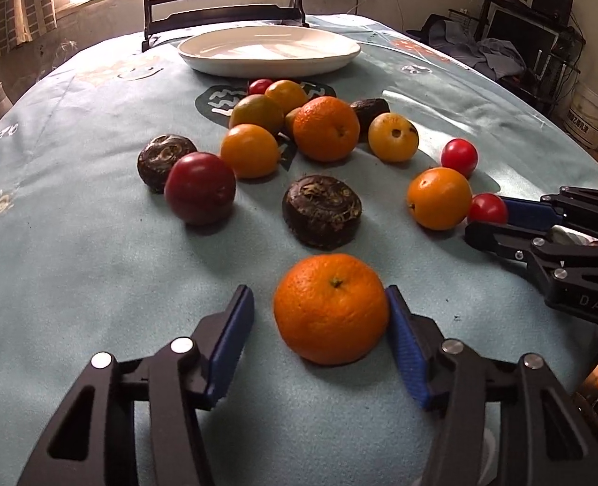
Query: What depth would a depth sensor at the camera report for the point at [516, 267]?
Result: 5.3 inches.
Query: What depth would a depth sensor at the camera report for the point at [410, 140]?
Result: 7.3 inches.
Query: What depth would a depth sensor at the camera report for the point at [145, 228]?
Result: 5.9 inches.
